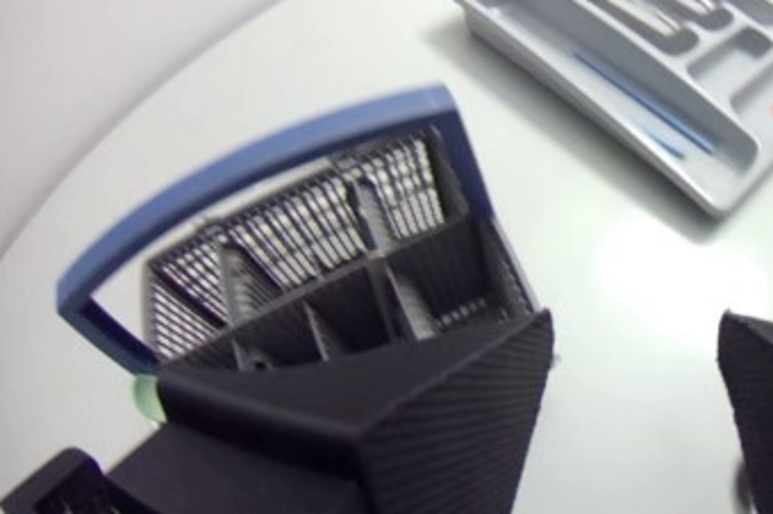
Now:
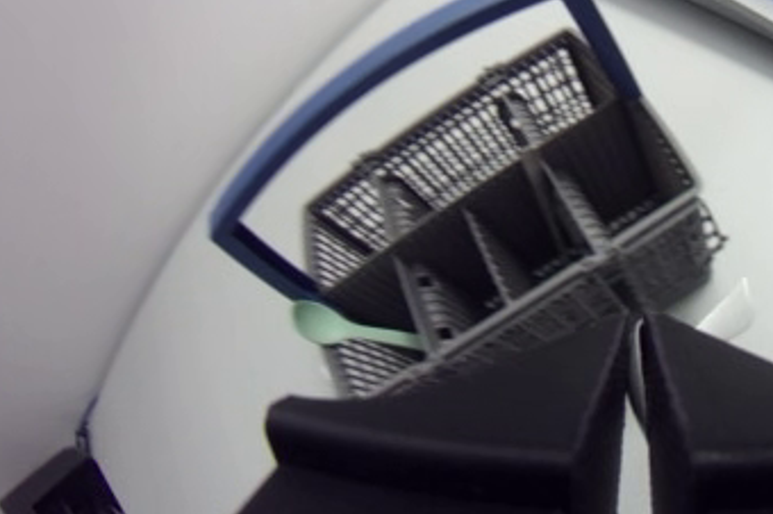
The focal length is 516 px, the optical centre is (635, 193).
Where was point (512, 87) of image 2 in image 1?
[364, 172]
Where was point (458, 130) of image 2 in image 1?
[304, 208]
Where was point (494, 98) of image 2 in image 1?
[344, 181]
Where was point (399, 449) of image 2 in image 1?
on the gripper
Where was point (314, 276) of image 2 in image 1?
[153, 343]
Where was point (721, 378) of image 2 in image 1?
on the gripper
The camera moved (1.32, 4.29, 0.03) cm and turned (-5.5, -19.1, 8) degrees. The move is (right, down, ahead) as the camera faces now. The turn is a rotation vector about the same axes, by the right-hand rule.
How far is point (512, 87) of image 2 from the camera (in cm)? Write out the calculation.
Match in image 1: (364, 172)
Lens distortion: too large to triangulate
Estimated depth ≈ 31.6 cm
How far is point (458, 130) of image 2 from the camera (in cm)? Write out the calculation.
Match in image 1: (304, 208)
Lens distortion: too large to triangulate
Estimated depth ≈ 31.7 cm
